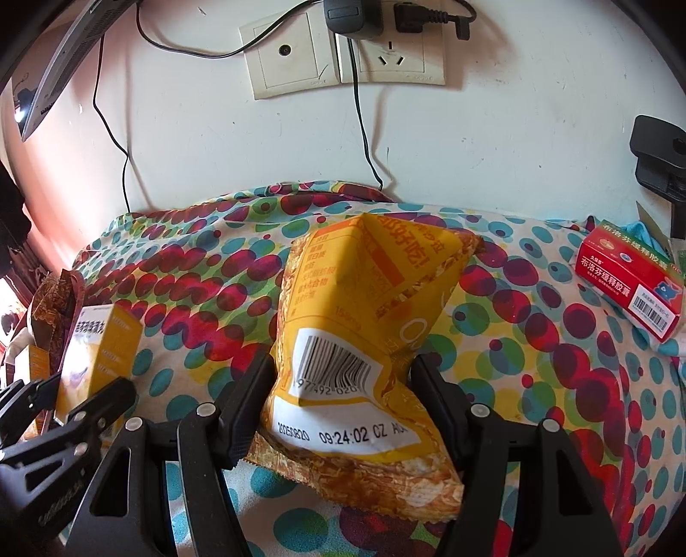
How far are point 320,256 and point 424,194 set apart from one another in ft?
0.631

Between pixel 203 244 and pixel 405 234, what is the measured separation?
21.7 cm

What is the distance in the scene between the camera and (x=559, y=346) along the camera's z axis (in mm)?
121

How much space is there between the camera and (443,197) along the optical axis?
23.3 centimetres

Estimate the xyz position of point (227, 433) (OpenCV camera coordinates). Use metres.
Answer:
(-0.034, 0.042, 0.065)

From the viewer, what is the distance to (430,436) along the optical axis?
0.223 ft

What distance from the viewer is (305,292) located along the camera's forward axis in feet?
0.263

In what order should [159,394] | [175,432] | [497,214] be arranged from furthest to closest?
[497,214] > [159,394] > [175,432]

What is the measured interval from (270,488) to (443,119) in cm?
27.8

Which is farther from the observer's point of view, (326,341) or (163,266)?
(163,266)

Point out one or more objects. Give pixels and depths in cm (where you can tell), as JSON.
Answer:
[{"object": "cloth", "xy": [536, 343], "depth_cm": 12.6}, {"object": "red medicine box", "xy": [635, 283]}, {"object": "black clamp", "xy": [660, 159]}, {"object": "yellow snack bag", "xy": [356, 326], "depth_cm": 7.4}]

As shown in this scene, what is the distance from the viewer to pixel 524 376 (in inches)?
4.56

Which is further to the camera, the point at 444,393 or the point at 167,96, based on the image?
the point at 167,96

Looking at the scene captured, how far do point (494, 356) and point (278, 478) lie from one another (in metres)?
0.130

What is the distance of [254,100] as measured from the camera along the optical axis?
0.196 meters

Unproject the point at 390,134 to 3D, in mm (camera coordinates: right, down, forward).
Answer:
(43, -138, 201)

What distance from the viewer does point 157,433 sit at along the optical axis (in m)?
0.062

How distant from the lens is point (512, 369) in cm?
12.1
